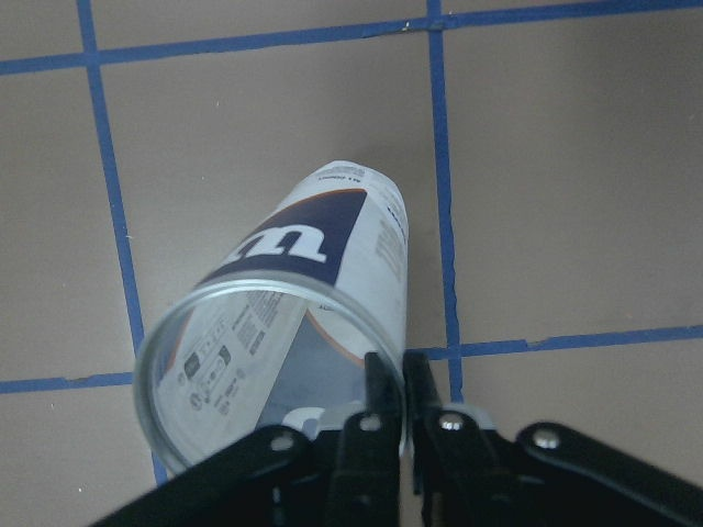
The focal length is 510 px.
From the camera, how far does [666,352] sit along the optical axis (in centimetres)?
38.4

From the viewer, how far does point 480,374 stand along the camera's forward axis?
1.284 feet

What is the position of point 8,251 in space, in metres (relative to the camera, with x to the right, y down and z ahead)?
(-0.267, -0.007, 0.388)

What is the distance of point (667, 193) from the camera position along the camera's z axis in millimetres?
366

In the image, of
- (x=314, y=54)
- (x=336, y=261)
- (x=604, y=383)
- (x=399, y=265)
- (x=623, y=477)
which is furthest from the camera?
(x=604, y=383)

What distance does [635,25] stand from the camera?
349 millimetres

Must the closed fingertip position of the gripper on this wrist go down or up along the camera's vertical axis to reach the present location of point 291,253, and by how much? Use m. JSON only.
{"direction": "up", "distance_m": 0.041}

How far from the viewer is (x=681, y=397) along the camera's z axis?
0.389 metres

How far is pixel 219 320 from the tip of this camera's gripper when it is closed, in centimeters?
6.9

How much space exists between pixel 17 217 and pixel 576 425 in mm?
452

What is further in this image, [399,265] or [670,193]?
[670,193]

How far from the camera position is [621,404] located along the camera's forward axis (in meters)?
0.391

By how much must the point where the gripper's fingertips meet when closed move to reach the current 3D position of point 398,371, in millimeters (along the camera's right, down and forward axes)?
(-1, -8, -17)

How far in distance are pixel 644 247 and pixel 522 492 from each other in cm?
34.3

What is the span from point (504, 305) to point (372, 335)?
0.264 m

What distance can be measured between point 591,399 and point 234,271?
1.137 ft

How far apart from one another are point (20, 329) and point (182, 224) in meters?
0.157

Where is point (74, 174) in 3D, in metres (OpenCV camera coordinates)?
(-0.210, -0.064, 0.377)

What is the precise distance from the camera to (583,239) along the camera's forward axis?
0.373 metres

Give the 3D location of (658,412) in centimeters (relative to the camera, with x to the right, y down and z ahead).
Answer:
(22.8, 11.5, 39.1)

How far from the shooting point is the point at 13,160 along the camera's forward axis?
376 millimetres

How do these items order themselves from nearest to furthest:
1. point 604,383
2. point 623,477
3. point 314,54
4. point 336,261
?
1. point 623,477
2. point 336,261
3. point 314,54
4. point 604,383

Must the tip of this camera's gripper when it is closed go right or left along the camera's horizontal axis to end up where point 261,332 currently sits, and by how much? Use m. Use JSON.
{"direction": "left", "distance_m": 0.050}

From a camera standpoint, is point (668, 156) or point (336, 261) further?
point (668, 156)

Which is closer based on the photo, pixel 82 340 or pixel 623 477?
pixel 623 477

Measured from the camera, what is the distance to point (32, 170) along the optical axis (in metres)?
0.377

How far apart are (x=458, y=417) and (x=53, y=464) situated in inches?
16.80
